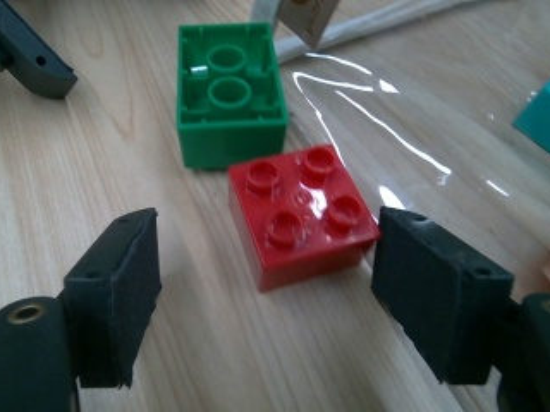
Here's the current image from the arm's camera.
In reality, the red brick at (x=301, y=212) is 2.9 cm wide.
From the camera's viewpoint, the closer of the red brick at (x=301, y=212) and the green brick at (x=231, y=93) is the red brick.
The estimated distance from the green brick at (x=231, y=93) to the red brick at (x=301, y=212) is 4.5 cm.
